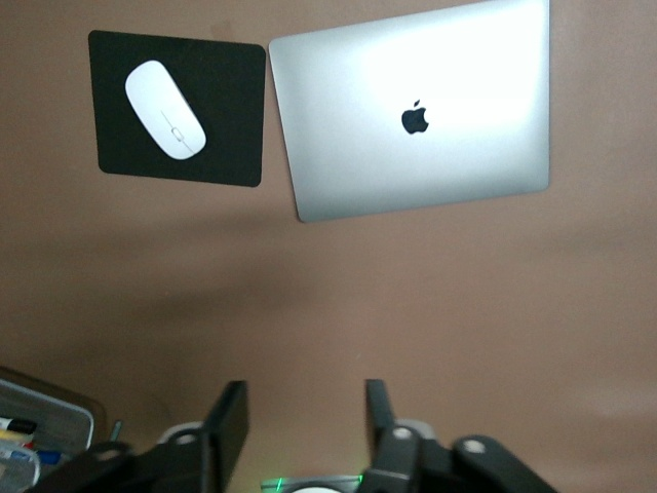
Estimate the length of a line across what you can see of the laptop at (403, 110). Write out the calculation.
True size ≈ 30.3 cm
Edges: (283, 127), (548, 91)
Apparent size = √((548 - 283)² + (127 - 91)²) = 267 px
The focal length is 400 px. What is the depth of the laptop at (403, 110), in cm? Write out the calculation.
Depth = focal length · true size / apparent size = 400 · 30.3 / 267 = 45.4 cm
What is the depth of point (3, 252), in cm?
54.0
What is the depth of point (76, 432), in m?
0.573
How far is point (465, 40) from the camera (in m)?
0.431
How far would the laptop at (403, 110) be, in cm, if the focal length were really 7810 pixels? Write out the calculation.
Depth = focal length · true size / apparent size = 7810 · 30.3 / 267 = 886.3 cm
